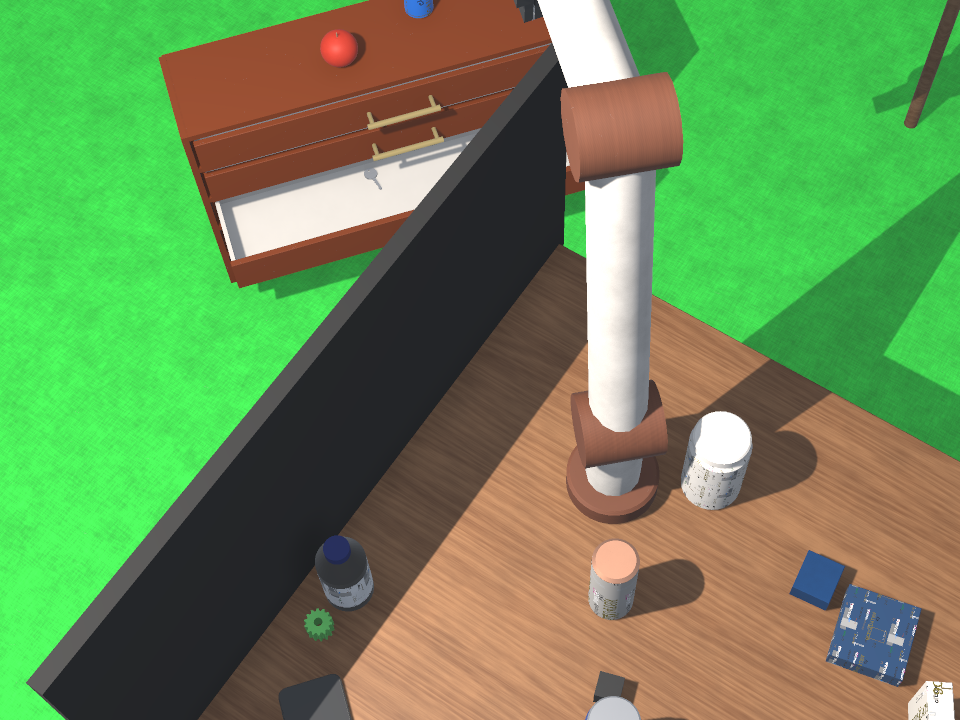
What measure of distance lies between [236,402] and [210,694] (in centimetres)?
126.4

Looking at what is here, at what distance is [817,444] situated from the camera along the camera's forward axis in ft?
6.04

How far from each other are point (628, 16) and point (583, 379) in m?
1.67

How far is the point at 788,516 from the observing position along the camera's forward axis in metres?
1.80

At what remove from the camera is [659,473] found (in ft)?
5.89

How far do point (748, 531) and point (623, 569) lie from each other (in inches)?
9.08

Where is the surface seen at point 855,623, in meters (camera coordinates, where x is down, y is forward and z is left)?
(0.302, 1.703, -0.431)

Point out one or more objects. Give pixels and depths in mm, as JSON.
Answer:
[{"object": "gear", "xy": [317, 620], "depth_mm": 1741}, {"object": "box", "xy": [874, 635], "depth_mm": 1695}]

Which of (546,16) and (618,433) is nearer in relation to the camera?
(546,16)

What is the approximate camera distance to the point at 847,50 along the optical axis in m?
3.28

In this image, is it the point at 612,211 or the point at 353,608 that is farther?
the point at 353,608

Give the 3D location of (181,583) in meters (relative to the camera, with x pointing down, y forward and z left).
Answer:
(0.221, 1.467, 0.295)

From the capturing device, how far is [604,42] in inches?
53.46

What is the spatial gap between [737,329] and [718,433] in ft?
4.21

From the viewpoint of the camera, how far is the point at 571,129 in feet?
4.33

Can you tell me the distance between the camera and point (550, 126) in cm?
172.8

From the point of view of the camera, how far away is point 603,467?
1.72m
